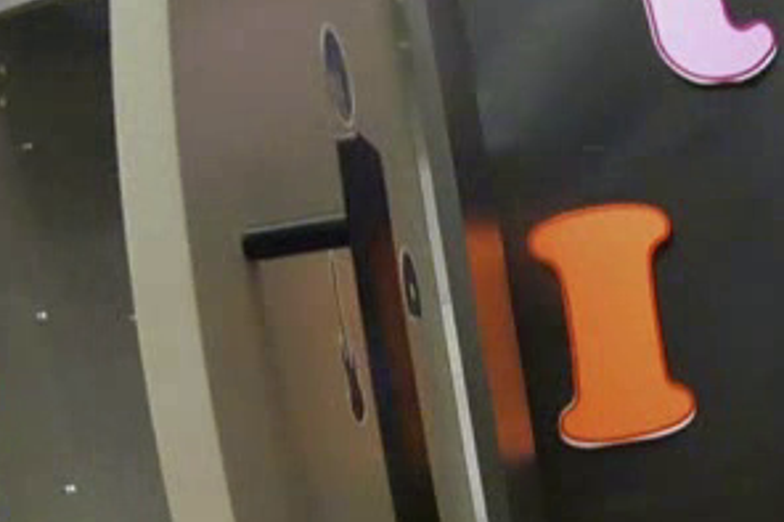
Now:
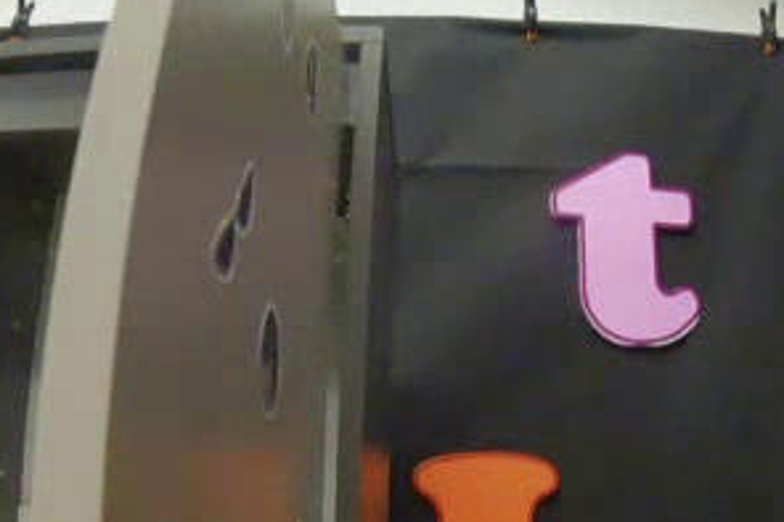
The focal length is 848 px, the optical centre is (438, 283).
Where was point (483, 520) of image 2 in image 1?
[604, 277]
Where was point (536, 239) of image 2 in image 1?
out of view
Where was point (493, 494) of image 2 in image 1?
[609, 248]
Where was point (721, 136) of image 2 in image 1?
out of view
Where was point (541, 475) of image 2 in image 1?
[653, 222]
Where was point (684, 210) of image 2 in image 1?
out of view
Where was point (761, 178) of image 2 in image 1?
out of view
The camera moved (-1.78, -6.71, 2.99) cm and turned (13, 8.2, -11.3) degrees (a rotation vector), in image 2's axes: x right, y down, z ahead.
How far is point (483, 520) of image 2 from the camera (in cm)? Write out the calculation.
Match in image 1: (604, 277)
Lens distortion: too large to triangulate
Depth by eye ~ 94.4 cm
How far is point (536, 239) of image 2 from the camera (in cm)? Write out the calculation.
Match in image 1: out of view, so can't triangulate
Depth by eye ~ 106.4 cm
